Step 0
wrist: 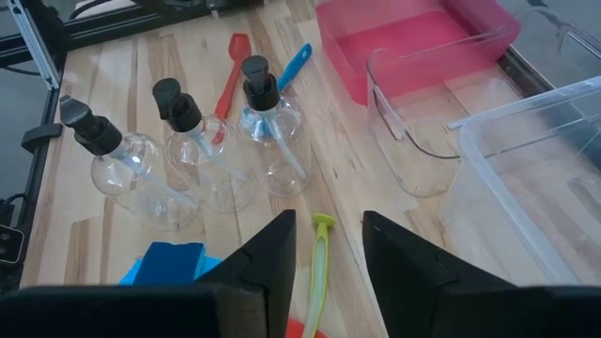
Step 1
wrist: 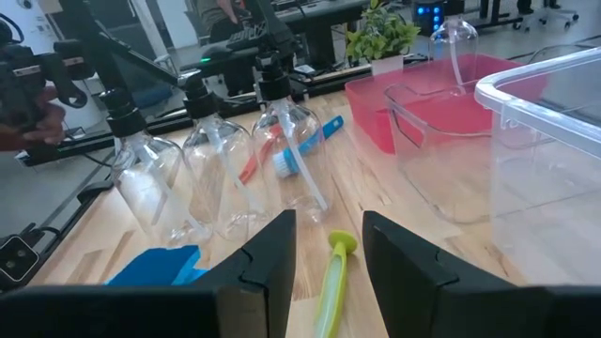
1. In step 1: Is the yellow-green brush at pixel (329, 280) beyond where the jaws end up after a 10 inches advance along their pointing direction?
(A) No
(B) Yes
(A) No
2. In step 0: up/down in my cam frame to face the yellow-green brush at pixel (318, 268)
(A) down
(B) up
(A) down
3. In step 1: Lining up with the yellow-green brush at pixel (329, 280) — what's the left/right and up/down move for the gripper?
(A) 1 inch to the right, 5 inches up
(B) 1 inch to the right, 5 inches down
(B) 1 inch to the right, 5 inches down
